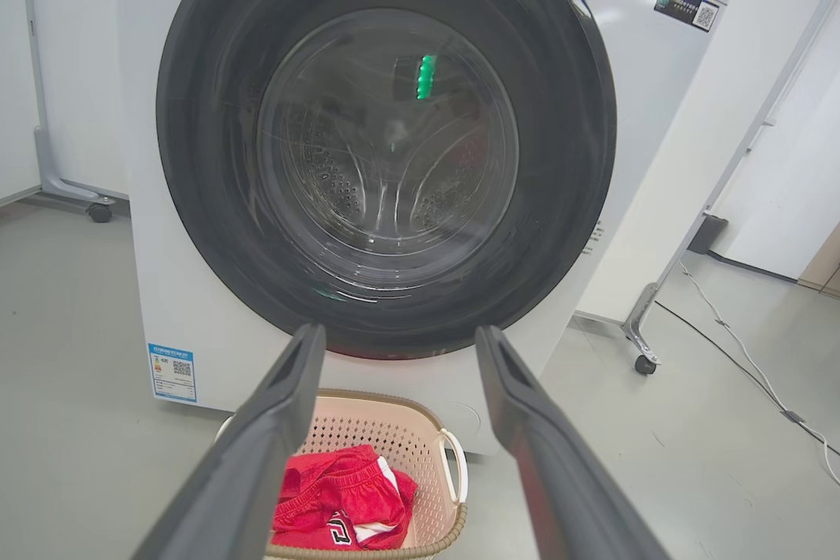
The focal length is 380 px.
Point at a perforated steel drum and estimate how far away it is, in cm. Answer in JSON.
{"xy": [383, 179], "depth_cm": 46.5}
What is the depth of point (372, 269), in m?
0.487
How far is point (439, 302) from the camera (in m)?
0.479
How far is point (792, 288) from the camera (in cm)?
280.1
